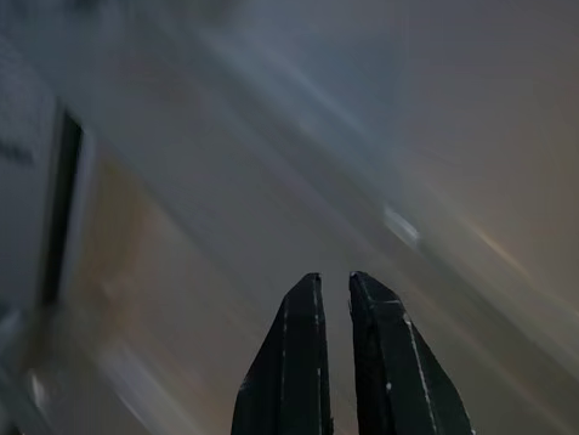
### Say the depth of the spot at (447, 390). In centimetres, please.
~7.3 cm

### How far is the spot at (39, 175) from where the picture was taken? In centimetres, please.
~38.3 cm

### Along the viewing direction, how far away is the spot at (44, 195)? In centimetres, please.
~39.5 cm

### Estimate the distance between the camera and the spot at (23, 85). In centimetres, please.
~32.8 cm

### Let me know the depth of the spot at (290, 315). In centimetres, please.
~8.8 cm

